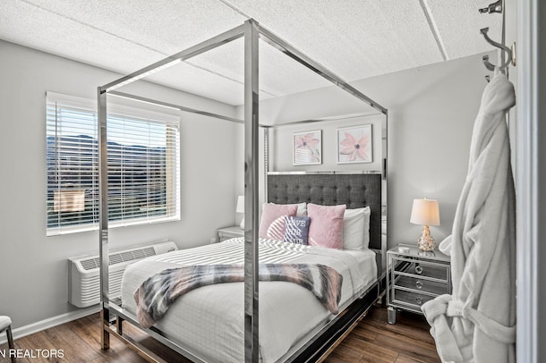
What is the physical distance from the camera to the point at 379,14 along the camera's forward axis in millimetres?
2129

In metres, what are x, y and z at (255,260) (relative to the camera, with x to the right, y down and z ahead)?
(-0.08, 0.37, 1.41)

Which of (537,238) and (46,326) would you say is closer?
(537,238)

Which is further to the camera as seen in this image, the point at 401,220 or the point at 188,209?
the point at 188,209

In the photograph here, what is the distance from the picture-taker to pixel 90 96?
9.85 ft

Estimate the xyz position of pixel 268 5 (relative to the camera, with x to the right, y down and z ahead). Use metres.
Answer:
(-0.03, -1.17, 2.02)

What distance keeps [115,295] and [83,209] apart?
903 millimetres

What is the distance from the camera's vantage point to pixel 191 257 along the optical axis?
8.39ft

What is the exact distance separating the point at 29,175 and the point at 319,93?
3.15 m

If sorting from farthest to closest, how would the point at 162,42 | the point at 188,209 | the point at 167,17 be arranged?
the point at 188,209 → the point at 162,42 → the point at 167,17

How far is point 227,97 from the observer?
4.22m

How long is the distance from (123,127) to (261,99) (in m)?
1.87

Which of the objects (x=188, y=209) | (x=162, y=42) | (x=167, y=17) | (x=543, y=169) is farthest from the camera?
(x=188, y=209)

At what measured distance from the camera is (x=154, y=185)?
3.67 m

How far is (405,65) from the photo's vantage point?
10.1ft

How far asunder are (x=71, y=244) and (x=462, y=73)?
160 inches

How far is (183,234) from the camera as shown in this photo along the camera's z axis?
390cm

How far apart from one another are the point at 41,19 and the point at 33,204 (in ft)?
4.95

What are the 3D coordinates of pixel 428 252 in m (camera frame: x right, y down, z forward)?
(1.41, 0.65, 2.78)

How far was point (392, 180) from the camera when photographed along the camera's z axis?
10.8 ft

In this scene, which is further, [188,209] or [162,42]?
[188,209]

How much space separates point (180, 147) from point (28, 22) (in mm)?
1945

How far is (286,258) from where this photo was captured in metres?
2.55
